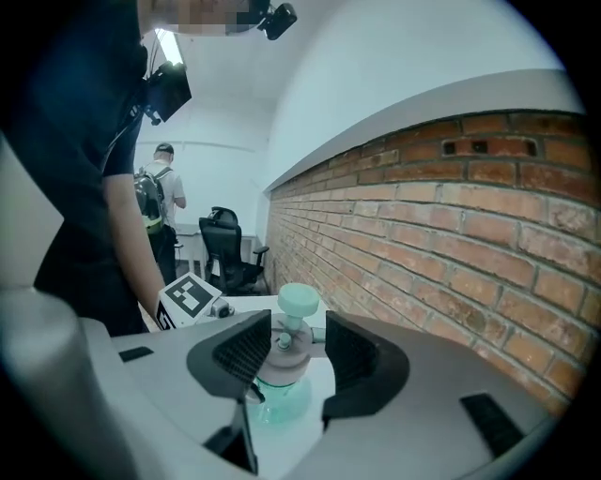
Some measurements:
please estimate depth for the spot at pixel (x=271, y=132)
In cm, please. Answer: Approximately 187.7 cm.
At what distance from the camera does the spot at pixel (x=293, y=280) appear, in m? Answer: Approximately 1.056 m.
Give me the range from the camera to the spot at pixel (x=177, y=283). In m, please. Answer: Approximately 0.161 m.
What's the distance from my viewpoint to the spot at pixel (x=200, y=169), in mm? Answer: Approximately 1874 mm.
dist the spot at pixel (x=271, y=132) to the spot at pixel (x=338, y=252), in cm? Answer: Approximately 227.5 cm.
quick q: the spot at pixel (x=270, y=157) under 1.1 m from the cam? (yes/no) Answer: No.
